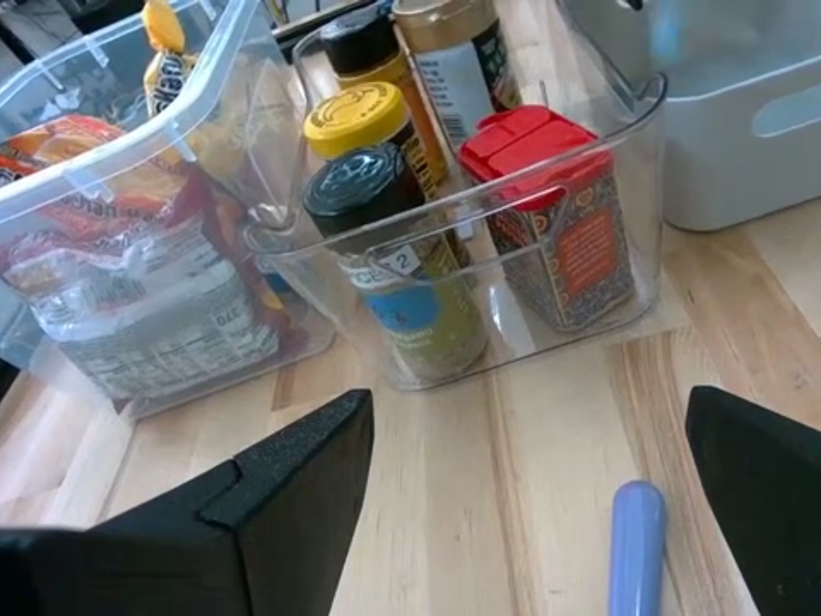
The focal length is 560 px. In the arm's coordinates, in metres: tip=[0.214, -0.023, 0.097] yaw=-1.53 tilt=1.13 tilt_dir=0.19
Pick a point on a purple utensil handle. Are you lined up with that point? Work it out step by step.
Purple utensil handle: pixel (638, 539)
Where the gripper would land if lowered vertically: (608, 583)
Offset right in the picture ≈ 0.012 m
Offset up in the picture ≈ 0.012 m
Picture right, in the arm's axes = (cos(yaw), sin(yaw)) = (cos(-1.53), sin(-1.53)) = (0.041, -0.999)
Picture up, in the arm's axes = (-sin(yaw), cos(yaw)) = (0.999, 0.041)
Move = offset right × picture right + offset up × picture up = 0.012 × (0.041, -0.999) + 0.012 × (0.999, 0.041) = (0.012, -0.011) m
Target = tip + move = (0.214, -0.023) + (0.012, -0.011) = (0.226, -0.034) m
Length of the move = √(0.012² + (-0.011)²) = 0.016 m
Lined up (within 0.02 m)? 0.016 < 0.02, so yes
